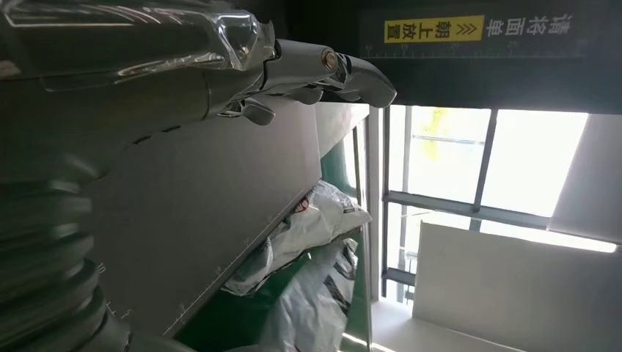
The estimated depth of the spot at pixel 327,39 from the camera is 13.9 in.
